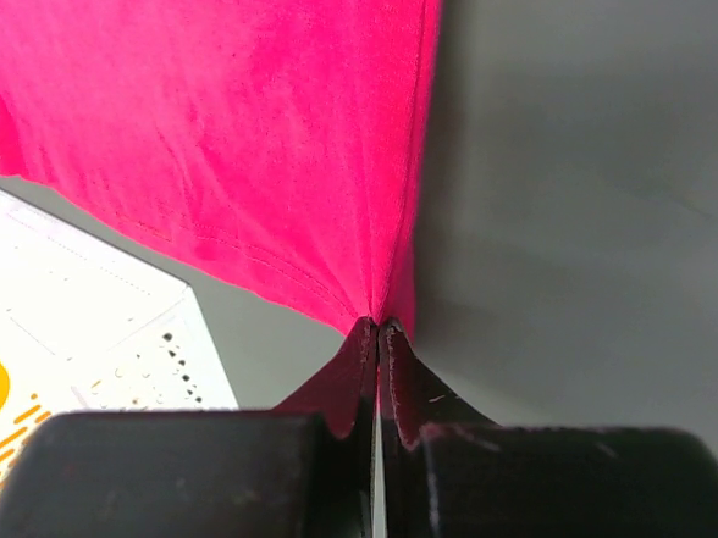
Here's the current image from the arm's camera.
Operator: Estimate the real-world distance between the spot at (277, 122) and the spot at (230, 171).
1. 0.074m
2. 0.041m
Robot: 2. 0.041m
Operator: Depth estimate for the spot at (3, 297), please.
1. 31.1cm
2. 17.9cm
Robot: 1. 31.1cm
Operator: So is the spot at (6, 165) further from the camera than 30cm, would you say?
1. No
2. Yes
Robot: 2. Yes
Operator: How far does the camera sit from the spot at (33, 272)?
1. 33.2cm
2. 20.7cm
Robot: 1. 33.2cm
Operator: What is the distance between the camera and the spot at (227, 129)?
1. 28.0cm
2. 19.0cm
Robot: 2. 19.0cm
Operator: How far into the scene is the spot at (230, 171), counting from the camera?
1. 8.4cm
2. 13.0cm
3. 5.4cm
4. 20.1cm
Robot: 4. 20.1cm
